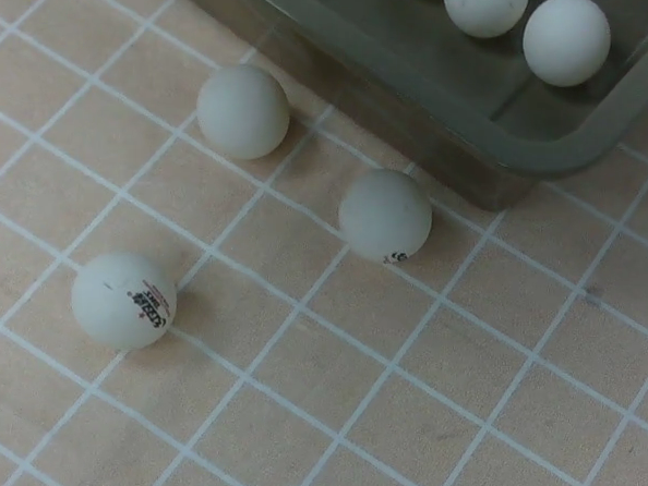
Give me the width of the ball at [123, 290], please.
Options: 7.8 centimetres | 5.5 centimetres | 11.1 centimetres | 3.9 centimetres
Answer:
3.9 centimetres
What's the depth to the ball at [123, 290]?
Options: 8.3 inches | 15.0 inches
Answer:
15.0 inches
